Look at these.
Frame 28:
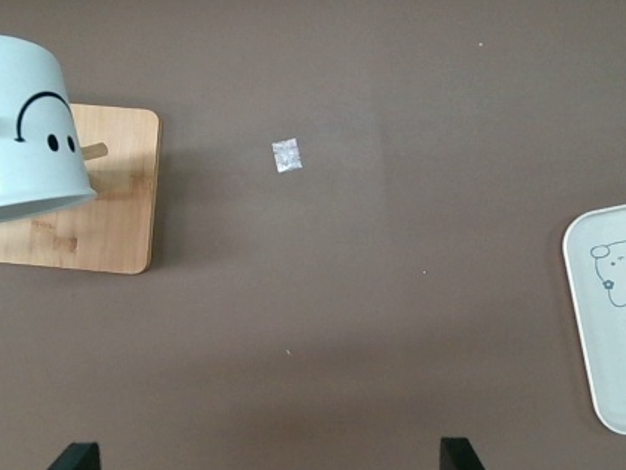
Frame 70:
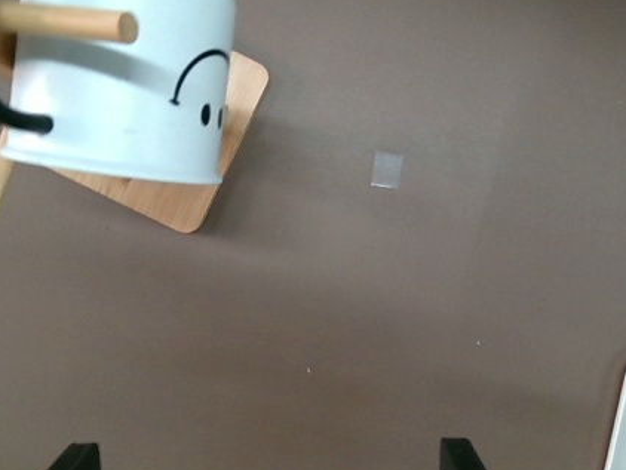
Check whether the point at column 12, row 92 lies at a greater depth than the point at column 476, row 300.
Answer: No.
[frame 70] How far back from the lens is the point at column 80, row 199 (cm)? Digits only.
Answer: 50.9
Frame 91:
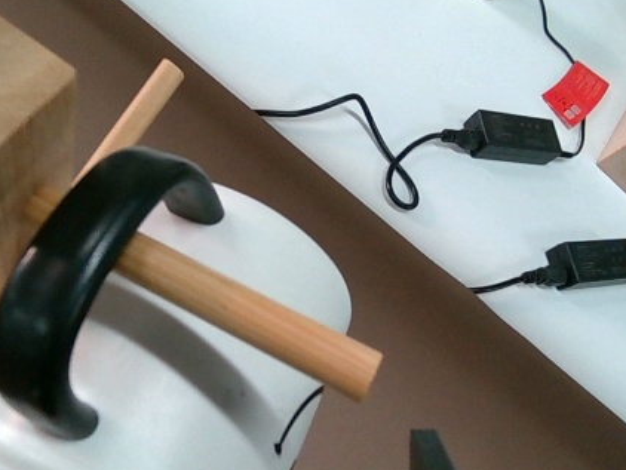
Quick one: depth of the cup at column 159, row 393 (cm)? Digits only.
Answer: 12.4
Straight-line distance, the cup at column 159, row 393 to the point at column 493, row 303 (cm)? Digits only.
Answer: 49.3
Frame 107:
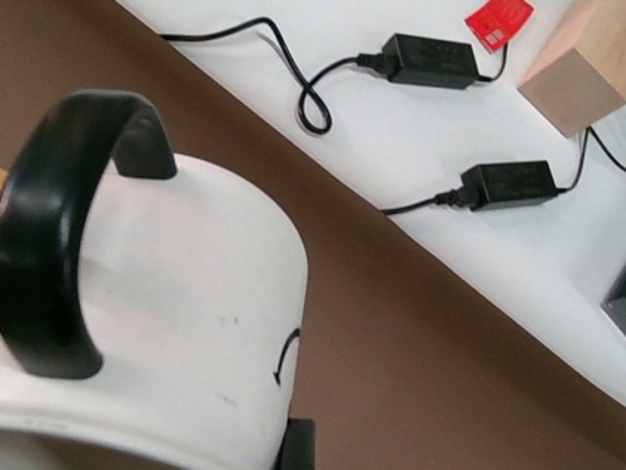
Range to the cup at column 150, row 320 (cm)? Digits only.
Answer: 12.8
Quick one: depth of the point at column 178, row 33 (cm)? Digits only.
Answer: 54.1
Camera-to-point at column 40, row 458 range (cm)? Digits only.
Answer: 17.0
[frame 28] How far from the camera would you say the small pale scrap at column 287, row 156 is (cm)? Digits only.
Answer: 56.3
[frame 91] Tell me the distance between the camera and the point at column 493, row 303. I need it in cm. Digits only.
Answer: 56.8
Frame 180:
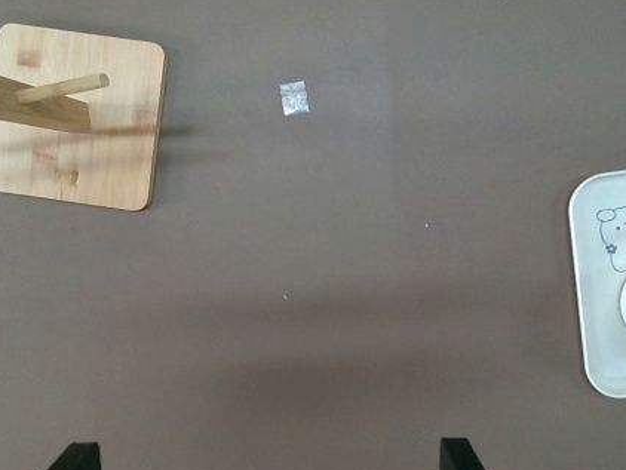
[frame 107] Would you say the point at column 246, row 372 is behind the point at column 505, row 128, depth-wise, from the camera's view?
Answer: No.
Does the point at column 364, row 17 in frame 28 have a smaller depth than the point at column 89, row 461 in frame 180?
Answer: No.
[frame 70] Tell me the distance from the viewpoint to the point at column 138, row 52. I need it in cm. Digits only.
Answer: 21.6
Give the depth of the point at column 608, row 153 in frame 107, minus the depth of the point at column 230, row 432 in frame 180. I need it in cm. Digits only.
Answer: 18.1
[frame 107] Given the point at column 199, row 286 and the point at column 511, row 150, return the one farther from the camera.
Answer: point at column 511, row 150
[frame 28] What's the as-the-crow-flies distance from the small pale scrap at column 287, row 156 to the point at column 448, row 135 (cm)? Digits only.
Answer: 15.9
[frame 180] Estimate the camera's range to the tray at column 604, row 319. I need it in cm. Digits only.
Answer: 55.6
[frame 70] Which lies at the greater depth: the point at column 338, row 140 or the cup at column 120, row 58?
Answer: point at column 338, row 140
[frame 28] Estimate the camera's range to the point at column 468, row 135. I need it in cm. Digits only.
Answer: 55.9
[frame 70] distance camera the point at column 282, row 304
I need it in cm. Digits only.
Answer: 51.4
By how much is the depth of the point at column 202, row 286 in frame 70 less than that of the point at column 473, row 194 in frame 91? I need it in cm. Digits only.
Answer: 9.6
